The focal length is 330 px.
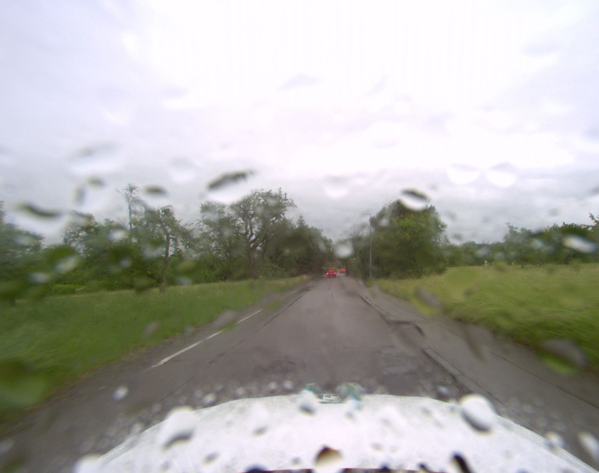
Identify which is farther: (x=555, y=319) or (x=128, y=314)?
(x=128, y=314)

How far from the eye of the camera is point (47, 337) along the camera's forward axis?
5932 mm

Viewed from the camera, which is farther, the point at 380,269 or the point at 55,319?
the point at 380,269

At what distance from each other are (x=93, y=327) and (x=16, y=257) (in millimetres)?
3211

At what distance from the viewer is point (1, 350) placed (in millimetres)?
5737

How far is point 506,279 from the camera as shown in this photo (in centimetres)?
887

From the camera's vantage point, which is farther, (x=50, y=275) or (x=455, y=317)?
(x=50, y=275)

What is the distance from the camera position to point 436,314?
30.9 feet

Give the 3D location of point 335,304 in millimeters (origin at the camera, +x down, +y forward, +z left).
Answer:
(3234, 15333, -1794)

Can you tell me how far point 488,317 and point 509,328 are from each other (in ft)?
2.00

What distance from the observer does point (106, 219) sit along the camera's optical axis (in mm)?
21324

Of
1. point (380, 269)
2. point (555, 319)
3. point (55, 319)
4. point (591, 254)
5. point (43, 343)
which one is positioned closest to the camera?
point (555, 319)

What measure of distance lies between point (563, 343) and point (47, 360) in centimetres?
767

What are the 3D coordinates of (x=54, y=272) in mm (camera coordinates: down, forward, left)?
(1133, 10660, 7451)

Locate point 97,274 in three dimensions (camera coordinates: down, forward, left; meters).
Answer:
(6.07, 53.98, 31.49)

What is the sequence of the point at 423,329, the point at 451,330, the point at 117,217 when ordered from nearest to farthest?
the point at 451,330 < the point at 423,329 < the point at 117,217

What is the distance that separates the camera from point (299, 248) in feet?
170

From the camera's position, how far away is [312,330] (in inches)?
333

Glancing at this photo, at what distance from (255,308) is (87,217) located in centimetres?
1218

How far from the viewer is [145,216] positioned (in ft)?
78.9

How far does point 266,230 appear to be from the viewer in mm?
30925

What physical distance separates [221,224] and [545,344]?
30.5 metres

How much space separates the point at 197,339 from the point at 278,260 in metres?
40.7
